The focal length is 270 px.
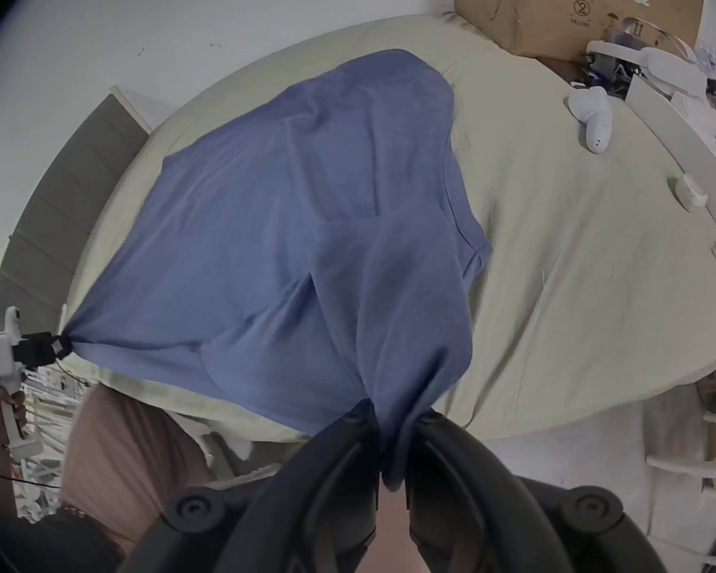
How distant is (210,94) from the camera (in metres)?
0.74

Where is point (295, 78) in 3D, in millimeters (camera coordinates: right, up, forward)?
(-157, 475, 483)

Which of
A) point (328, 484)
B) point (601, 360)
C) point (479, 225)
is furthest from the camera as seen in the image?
point (479, 225)

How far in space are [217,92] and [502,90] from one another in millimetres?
937

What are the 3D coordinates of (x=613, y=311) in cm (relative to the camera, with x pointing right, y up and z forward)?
(20.1, -1.9, 14.4)

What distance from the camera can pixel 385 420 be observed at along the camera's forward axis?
0.09 metres

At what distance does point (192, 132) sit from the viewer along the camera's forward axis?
0.56 metres

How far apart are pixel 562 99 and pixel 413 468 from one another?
0.47 meters

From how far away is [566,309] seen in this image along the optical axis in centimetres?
15.9

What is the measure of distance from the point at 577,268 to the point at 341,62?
1.995 feet

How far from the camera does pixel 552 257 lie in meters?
0.18

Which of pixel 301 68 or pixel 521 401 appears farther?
pixel 301 68

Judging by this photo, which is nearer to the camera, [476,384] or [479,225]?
[476,384]

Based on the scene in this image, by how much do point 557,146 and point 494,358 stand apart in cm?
25.4

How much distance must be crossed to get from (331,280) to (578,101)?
39.8cm

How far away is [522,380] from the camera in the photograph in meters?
0.15

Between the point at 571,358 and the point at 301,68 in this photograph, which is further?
the point at 301,68

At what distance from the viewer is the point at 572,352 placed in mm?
146

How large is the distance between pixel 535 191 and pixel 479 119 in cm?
13.1

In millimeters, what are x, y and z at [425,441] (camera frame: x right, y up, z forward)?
(20, -48, 72)

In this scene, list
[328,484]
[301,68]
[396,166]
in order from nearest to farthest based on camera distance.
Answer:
[328,484]
[396,166]
[301,68]

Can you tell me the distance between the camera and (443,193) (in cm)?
21.9

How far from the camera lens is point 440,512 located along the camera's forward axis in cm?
5.9
